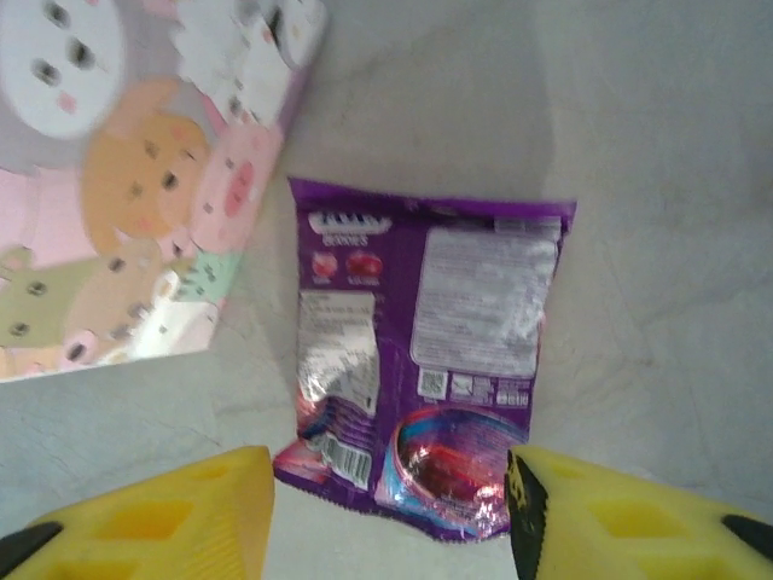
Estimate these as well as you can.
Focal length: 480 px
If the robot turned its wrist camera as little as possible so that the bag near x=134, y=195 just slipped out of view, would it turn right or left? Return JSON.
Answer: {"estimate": "right"}
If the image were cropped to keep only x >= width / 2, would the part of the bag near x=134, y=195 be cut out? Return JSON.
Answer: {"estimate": "yes"}
